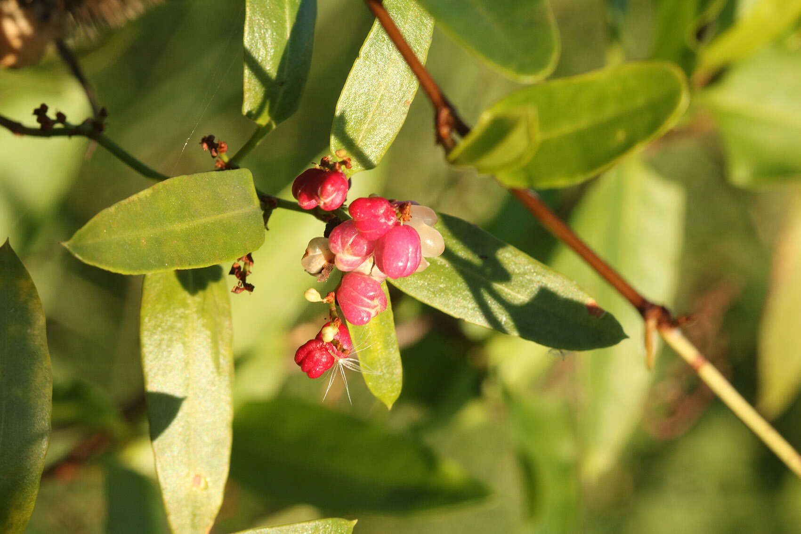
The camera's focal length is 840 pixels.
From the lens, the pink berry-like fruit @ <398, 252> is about 85mm away.
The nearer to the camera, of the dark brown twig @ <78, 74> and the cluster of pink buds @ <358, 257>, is the cluster of pink buds.
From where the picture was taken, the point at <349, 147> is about 94mm away.
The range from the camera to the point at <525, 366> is 169mm.
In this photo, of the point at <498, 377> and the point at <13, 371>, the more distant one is the point at <498, 377>.
